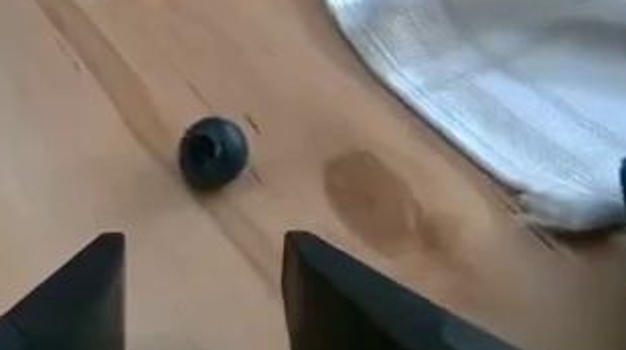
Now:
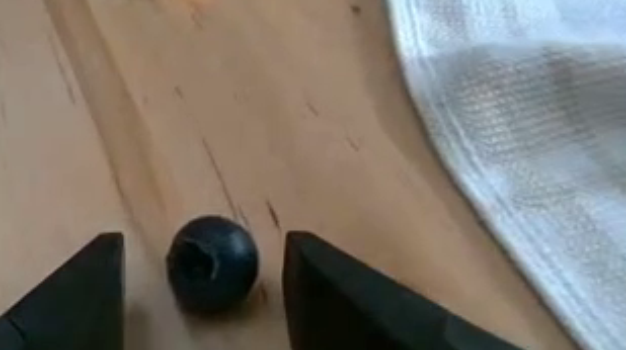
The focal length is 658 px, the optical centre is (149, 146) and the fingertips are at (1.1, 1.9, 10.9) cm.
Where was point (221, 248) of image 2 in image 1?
[220, 135]
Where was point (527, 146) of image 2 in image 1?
[431, 51]
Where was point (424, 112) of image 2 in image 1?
[353, 40]
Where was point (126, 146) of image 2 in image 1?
[130, 97]
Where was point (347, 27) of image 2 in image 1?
out of view
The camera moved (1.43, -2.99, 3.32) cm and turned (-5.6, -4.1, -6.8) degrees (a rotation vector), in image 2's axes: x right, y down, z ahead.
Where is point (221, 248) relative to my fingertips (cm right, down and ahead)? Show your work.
In image 1: (220, 135)
Lens distortion: small
With the camera's turn undone = (220, 135) rotated by (5.6, 4.1, 6.8) degrees = (273, 82)
Parallax in y = 82 - 248 = -166 px
Pixels from centre = 82 - 146 = -64 px
Depth = (focal length * move down - pixels from centre * move ahead) / parallax = (658 * (-2.99) - (-64) * 3.32) / (-166) = (-1967.42 - (-212.48)) / (-166) = -1754.94 / (-166) = 10.6 cm
Right of the camera = (x - centre x) * depth / focal length = (221 - 149) * 10.6 / 658 = 1.2 cm
Down from the camera = (y - centre y) * depth / focal length = (248 - 146) * 10.6 / 658 = 1.6 cm
From the fingertips = (right, down, depth) - fingertips = (1.2, 1.6, 10.6) - (1.1, 1.9, 10.9) = (0.1, -0.3, -0.3) cm
Would closing now pinch that exact spot? yes
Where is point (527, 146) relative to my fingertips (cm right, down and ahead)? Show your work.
In image 1: (431, 51)
Lens distortion: small
With the camera's turn undone = (431, 51) rotated by (5.6, 4.1, 6.8) degrees = (508, 19)
Parallax in y = 19 - 146 = -127 px
Pixels from centre = 19 - 146 = -127 px
Depth = (focal length * move down - pixels from centre * move ahead) / parallax = (658 * (-2.99) - (-127) * 3.32) / (-127) = (-1967.42 - (-421.64)) / (-127) = -1545.78 / (-127) = 12.2 cm
Right of the camera = (x - centre x) * depth / focal length = (527 - 149) * 12.2 / 658 = 7.0 cm
Down from the camera = (y - centre y) * depth / focal length = (146 - 146) * 12.2 / 658 = 0.0 cm
From the fingertips = (right, down, depth) - fingertips = (7.0, 0.0, 12.2) - (1.1, 1.9, 10.9) = (5.9, -1.9, 1.3) cm
Would closing now pinch that exact spot? no
